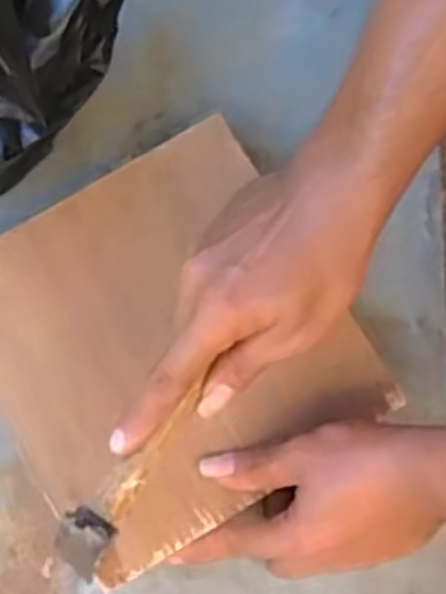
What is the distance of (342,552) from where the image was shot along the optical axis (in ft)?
1.625

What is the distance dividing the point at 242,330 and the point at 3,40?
0.235 m

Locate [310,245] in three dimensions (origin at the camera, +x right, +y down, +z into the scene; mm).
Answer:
(41, -25, 420)

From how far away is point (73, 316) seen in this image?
52.8 cm

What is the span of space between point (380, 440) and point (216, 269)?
0.137m

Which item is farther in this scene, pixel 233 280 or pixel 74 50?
pixel 74 50

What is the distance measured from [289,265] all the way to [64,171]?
0.771 ft

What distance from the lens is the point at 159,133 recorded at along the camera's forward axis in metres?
0.613

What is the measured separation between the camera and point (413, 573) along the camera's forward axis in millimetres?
576

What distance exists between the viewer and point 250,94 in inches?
24.37

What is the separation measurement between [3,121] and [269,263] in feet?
0.591

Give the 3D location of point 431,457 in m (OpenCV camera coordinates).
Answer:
(0.106, 0.082, 0.456)

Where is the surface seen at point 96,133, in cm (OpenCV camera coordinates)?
(-9.0, -11.5, 60.4)

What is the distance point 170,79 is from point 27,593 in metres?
0.360

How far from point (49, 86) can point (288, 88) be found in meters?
0.171

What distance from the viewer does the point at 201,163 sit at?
0.557 metres

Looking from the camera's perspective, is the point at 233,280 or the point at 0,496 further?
the point at 0,496

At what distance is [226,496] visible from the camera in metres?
0.526

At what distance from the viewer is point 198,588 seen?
54.3 cm

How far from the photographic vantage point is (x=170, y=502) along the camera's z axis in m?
0.520

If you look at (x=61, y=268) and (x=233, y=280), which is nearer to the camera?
(x=233, y=280)
